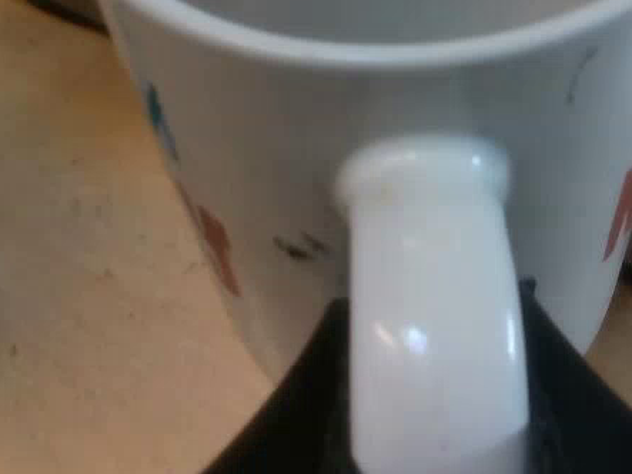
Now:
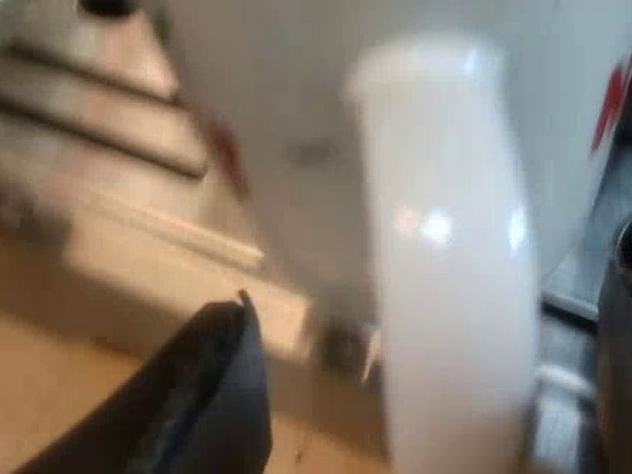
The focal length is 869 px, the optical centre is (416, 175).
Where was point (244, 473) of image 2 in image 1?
on the gripper
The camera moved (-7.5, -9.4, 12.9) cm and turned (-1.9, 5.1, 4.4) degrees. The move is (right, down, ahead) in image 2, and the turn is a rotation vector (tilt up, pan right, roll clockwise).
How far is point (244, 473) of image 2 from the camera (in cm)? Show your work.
In image 1: it moves with the camera, so can't triangulate
Depth ≈ 10.9 cm
